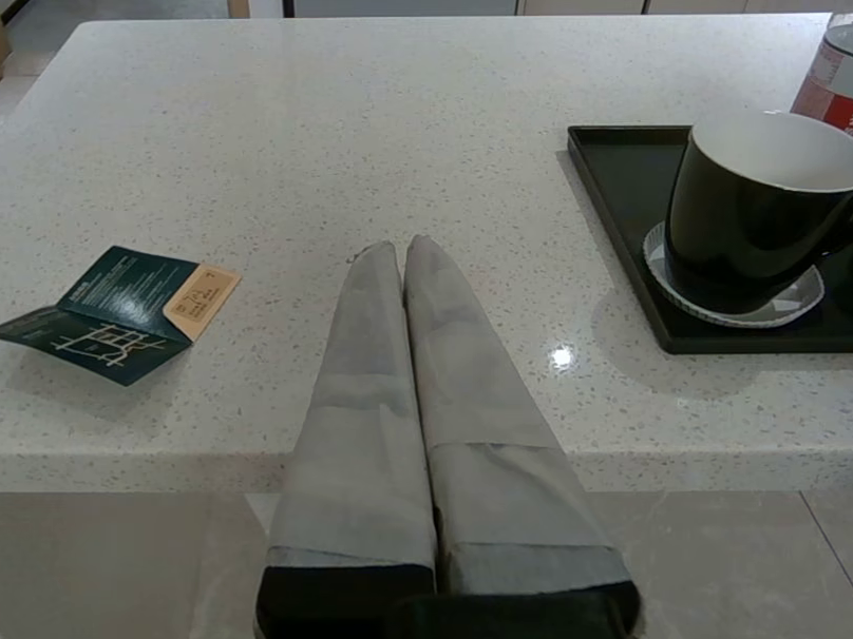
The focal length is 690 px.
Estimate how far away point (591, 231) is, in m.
0.482
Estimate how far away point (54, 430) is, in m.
0.357
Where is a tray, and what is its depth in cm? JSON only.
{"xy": [625, 156], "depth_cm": 54.8}
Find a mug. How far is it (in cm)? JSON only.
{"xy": [775, 204], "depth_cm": 34.1}
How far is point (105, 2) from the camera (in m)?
3.566
